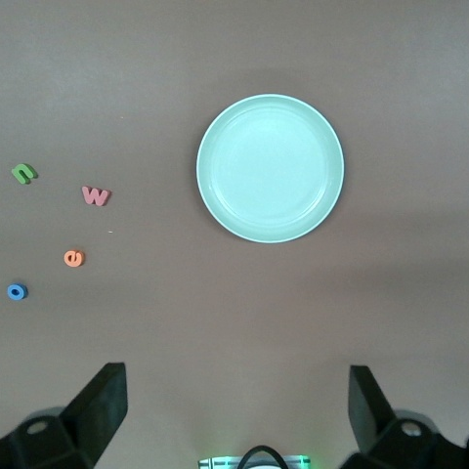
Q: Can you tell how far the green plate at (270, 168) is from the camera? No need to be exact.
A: 53 centimetres.
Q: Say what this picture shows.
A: A pale turquoise plate and four small colourful letter shapes lie on a plain grey-brown surface, with dark gripper parts at the bottom edge.
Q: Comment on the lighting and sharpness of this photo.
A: The lighting is soft and fairly even, and the objects are in reasonably clear focus.
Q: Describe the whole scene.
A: A round, pale turquoise plate sits on a plain grey-brown surface, right of centre in the upper half. To its left are four small letter-shaped pieces in green, pink, orange and blue. Two black gripper fingers reach in from the bottom corners, and between them a teal object with a dark curved piece is partly visible at the bottom edge.
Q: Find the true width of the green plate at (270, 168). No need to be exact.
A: 20 centimetres.
